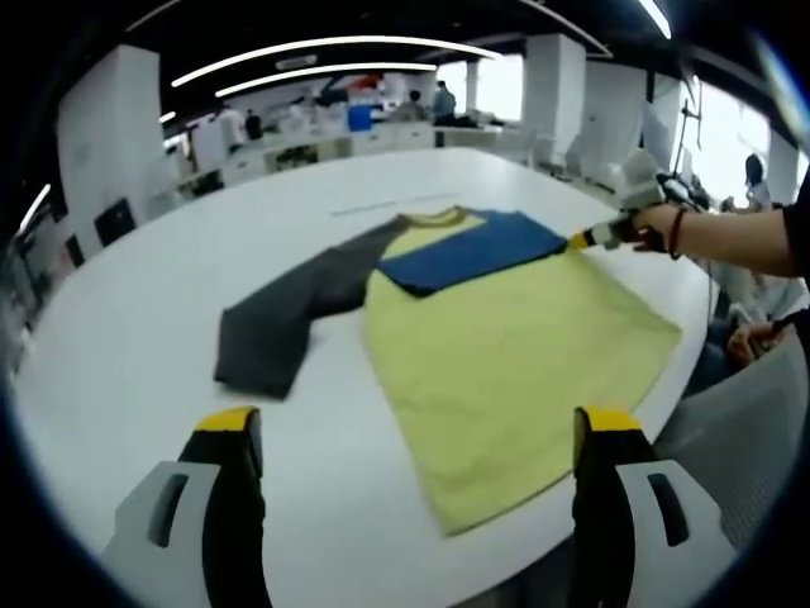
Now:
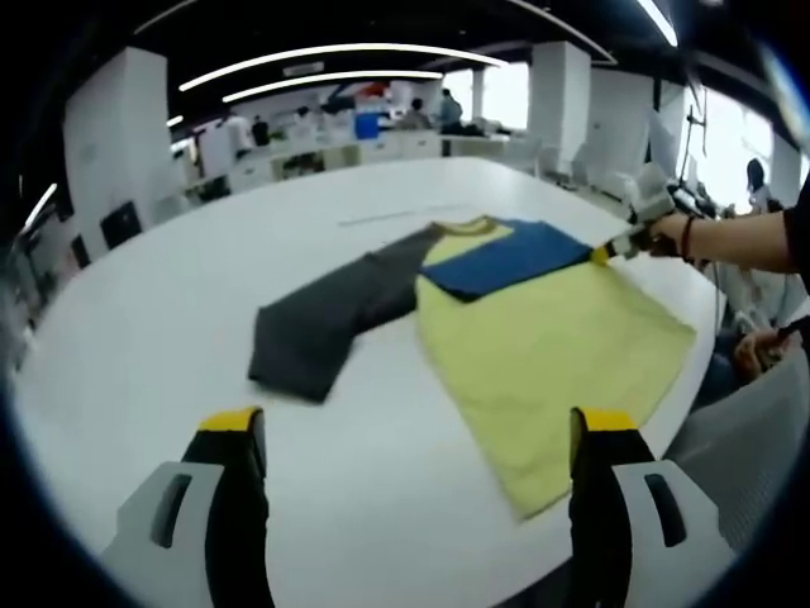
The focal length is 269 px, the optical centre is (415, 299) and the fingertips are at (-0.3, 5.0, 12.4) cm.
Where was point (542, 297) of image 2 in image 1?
[505, 291]
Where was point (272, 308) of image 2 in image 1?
[236, 309]
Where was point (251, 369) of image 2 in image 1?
[216, 371]
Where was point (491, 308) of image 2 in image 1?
[446, 303]
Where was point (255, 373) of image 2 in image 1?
[220, 374]
